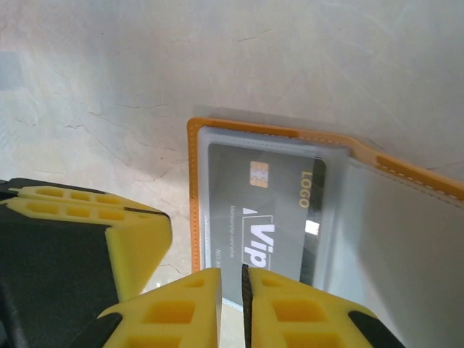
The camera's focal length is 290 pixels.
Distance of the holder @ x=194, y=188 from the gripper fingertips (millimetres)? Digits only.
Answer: 71
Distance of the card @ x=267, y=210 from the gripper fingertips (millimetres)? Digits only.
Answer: 40
